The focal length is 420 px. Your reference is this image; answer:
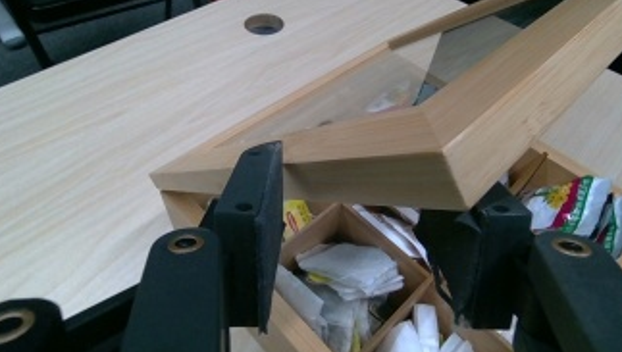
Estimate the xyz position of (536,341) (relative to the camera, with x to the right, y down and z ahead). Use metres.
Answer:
(0.036, 0.027, 0.068)

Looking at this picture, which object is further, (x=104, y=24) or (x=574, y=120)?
(x=104, y=24)

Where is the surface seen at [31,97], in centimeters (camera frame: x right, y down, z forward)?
(-27.8, -7.9, 41.7)

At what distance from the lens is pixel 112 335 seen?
6.6 cm

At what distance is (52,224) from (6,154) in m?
0.097

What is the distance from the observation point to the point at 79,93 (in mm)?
423

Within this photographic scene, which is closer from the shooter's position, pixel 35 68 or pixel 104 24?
pixel 35 68

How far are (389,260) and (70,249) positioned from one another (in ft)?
0.778

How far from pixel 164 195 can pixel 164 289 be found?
213 mm

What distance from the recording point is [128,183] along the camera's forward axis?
355 mm

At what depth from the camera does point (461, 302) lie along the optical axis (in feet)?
0.263

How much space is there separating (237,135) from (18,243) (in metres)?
0.185

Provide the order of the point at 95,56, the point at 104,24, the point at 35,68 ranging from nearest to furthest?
the point at 95,56 → the point at 35,68 → the point at 104,24

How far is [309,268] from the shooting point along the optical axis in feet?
0.790

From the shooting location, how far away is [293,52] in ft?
1.577

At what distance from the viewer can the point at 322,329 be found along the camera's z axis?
23.0cm

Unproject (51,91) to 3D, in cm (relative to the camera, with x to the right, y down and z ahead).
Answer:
(-26.3, -8.6, 42.3)

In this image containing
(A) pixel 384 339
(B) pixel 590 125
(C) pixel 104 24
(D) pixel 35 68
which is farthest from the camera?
(C) pixel 104 24

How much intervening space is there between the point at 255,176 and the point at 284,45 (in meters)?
0.431

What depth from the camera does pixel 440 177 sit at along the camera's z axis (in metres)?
0.075

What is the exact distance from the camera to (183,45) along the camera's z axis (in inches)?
19.01

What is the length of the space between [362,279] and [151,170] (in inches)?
8.97
